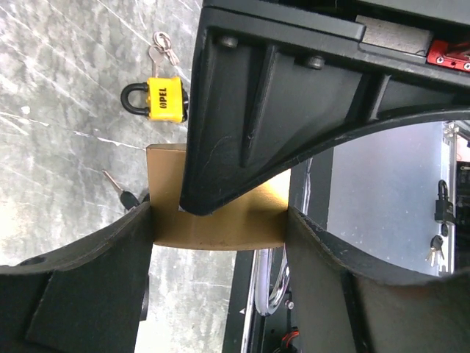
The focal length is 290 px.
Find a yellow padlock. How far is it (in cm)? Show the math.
Pixel: (167, 97)
Edge pixels: (154, 77), (154, 120)
Span in pixels = 120 - 77 = 43 px
Physical span: about 4.5 cm
Depth = focal length * physical span / span in pixels = 290 * 4.5 / 43 = 30.3 cm
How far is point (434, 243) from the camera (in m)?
0.628
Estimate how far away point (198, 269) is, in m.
0.346
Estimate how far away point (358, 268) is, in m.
0.074
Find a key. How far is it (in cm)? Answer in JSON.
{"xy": [129, 201], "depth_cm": 29.9}
